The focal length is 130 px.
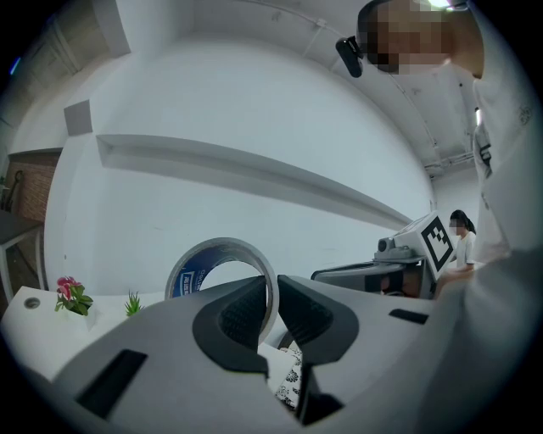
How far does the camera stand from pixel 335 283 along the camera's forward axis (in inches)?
4.88

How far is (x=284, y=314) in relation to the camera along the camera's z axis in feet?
0.292

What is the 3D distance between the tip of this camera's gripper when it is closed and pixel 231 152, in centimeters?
60.8

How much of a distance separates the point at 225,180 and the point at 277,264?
0.552m

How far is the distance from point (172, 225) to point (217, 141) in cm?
46.4

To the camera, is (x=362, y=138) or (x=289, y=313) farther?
(x=362, y=138)

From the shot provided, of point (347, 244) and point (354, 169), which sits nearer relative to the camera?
point (354, 169)

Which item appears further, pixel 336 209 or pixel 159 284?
pixel 336 209

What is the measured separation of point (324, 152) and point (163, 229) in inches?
38.93

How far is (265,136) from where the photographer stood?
58.0 centimetres

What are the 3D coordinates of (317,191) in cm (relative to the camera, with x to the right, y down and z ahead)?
(31.5, -16.2, 82.6)

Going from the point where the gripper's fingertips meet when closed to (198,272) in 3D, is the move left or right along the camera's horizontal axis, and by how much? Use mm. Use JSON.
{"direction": "left", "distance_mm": 78}

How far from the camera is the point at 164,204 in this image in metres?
0.546

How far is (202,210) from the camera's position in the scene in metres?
0.606

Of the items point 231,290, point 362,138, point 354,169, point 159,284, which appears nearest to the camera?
point 231,290

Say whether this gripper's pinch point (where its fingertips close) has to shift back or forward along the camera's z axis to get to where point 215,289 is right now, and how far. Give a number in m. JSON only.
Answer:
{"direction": "back", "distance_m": 0.033}

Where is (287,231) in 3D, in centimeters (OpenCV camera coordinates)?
(9.5, 9.3, 73.9)

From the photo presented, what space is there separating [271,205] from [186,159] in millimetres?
542

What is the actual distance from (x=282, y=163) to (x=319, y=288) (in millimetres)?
614

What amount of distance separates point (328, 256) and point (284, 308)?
85.4cm

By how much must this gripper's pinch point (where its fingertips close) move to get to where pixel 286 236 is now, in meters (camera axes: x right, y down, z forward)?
(0.082, 0.064, 0.625)

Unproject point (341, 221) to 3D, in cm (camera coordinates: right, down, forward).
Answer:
(52.2, 4.3, 87.8)

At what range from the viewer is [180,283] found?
96mm

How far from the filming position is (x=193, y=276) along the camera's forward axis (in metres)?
0.105

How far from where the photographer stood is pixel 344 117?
0.824 metres

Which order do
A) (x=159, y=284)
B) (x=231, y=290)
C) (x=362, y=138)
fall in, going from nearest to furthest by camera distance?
(x=231, y=290) < (x=159, y=284) < (x=362, y=138)

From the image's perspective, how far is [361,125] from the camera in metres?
0.905
